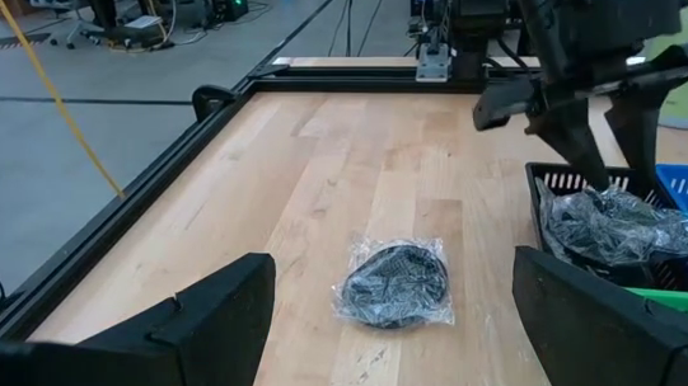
From where the picture was taken, point (677, 182) is about 35.7 cm away.
Point (117, 263) appears at a camera distance of 39.7 cm.
The image puts point (148, 94) at a depth of 304.2 cm.
The distance between the lens and point (14, 158) is 240.1 cm.
